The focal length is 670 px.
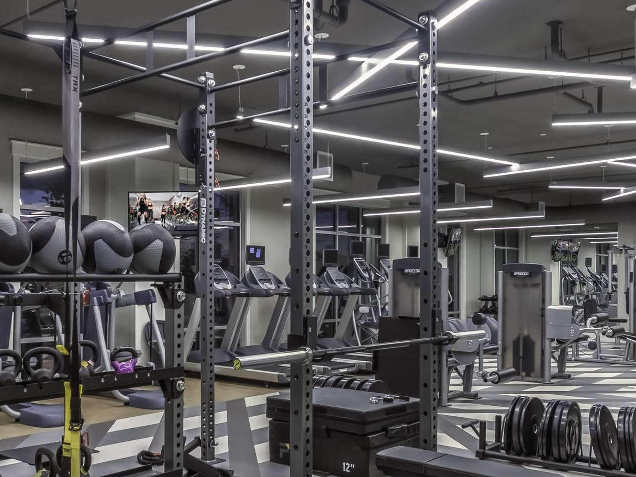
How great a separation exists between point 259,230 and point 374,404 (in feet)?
25.9

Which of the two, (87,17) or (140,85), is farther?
(140,85)

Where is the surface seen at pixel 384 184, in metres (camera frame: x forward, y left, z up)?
(14.92, -1.43, 1.15)

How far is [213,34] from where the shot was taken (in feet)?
21.0

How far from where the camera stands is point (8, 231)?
2.28m

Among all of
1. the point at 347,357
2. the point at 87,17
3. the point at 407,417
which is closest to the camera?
the point at 407,417

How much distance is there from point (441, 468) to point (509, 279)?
609cm

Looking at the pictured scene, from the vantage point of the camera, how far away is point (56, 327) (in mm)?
6556

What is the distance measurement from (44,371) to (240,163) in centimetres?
726

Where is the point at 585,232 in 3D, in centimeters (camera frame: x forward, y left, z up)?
(2007, -772, 12)

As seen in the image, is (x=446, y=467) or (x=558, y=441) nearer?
(x=446, y=467)

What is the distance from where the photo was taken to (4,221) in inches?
90.2

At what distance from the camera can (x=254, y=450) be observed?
4.75 m

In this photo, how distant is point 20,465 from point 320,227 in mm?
9325

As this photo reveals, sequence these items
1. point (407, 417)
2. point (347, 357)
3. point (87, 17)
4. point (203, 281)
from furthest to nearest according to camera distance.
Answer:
point (347, 357) → point (87, 17) → point (407, 417) → point (203, 281)

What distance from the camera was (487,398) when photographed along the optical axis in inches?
287

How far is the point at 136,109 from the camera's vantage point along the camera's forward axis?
8.62 m

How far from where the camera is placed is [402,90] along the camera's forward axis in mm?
3681

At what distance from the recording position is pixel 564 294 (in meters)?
21.4

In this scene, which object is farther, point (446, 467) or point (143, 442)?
point (143, 442)

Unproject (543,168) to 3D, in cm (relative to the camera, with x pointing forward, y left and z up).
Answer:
(1021, -330, 100)

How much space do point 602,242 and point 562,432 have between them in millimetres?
21598

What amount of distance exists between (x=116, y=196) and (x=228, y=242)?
244cm
